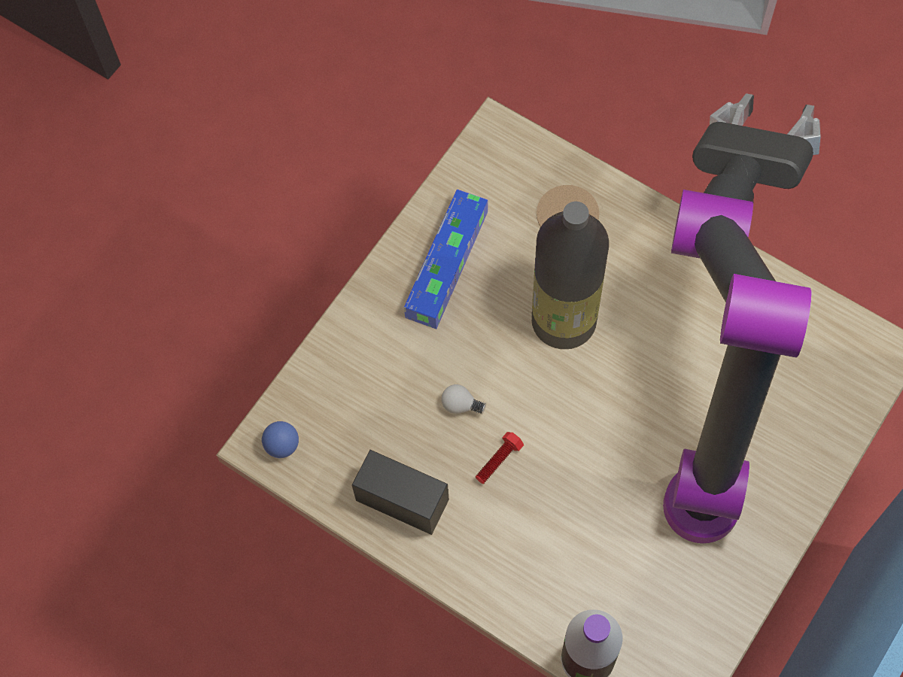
Comparing how far the box near (446,259) and the spot at pixel (753,312) are from the camera, the farther is the box near (446,259).
The distance of the bolt near (500,456) from the spot at pixel (408,44) is about 152 centimeters.
The spot at pixel (795,648) sits 279 centimeters from the camera.
Along the camera's viewing axis, the spot at pixel (408,44) is 330 centimeters out.
In this image, the depth of the bolt near (500,456) is roughly 200 centimeters.
The estimated depth of the block near (400,492) from the camera is 193 centimeters.
